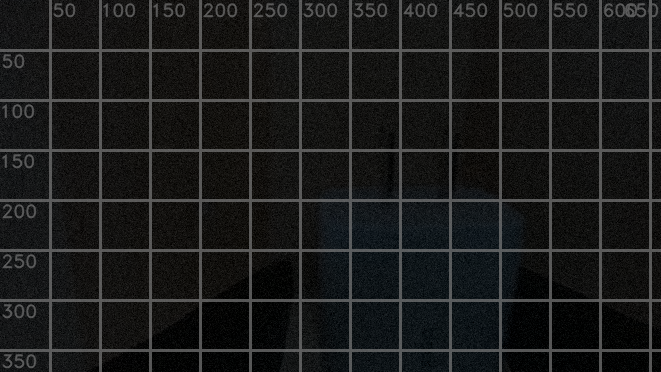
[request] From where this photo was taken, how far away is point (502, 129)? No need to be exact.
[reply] Roughly 4 inches.
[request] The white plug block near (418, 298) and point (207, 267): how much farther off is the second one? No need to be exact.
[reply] Something like 1 inch.
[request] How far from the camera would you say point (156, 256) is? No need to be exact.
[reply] Approximately 4 inches.
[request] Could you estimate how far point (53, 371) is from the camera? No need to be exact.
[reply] It's 4 inches away.
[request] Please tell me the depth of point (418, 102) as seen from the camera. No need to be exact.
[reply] Close to 4 inches.
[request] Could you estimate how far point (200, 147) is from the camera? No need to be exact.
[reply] Looks like 4 inches.
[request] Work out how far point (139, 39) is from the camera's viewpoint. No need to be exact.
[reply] Its depth is about 3 inches.
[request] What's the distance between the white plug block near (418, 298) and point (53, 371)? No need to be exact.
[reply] Around 3 inches.
